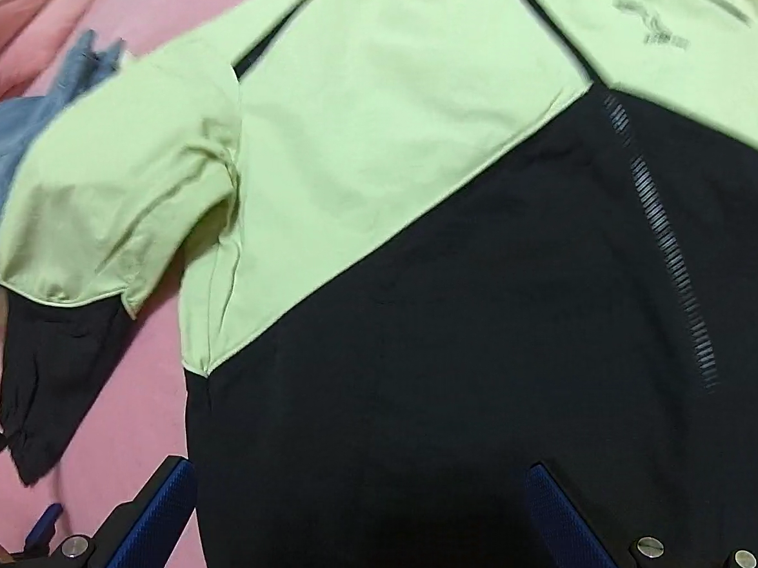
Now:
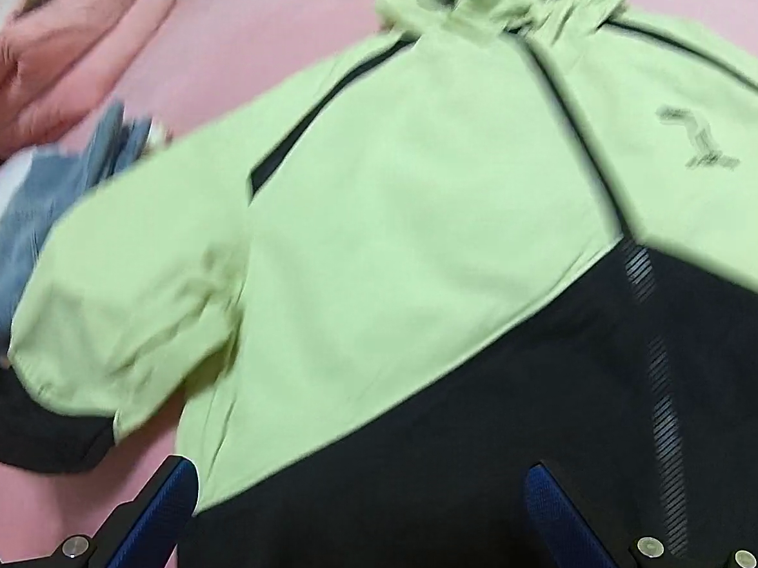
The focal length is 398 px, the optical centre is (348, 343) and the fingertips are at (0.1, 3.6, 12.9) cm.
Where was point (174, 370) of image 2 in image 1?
[177, 228]
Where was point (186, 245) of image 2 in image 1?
[176, 124]
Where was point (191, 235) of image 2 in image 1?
[180, 116]
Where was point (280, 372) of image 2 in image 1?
[286, 214]
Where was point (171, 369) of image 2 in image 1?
[173, 228]
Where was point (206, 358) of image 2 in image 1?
[209, 210]
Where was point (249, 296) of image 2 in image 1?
[242, 161]
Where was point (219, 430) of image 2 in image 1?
[227, 283]
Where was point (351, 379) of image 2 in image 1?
[363, 208]
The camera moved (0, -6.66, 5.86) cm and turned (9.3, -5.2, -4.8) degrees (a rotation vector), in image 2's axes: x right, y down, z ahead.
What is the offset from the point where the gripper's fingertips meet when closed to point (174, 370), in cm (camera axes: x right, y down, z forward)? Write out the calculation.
Match in image 1: (177, 228)
Lens distortion: too large to triangulate
Estimated depth: about 30.3 cm
Right of the camera: about -14.3 cm
Down from the camera: about 2.2 cm
From the fingertips = (right, down, depth) - fingertips = (-14.3, 2.2, 30.3) - (0.1, 3.6, 12.9) = (-14.4, -1.4, 17.4) cm
Between the fingers? no
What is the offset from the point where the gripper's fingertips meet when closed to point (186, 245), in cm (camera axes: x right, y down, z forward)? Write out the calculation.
Match in image 1: (176, 124)
Lens distortion: too large to triangulate
Estimated depth: about 31.0 cm
Right of the camera: about -13.8 cm
Down from the camera: about -8.4 cm
From the fingertips = (right, down, depth) - fingertips = (-13.8, -8.4, 31.0) - (0.1, 3.6, 12.9) = (-13.9, -12.0, 18.1) cm
Between the fingers? no
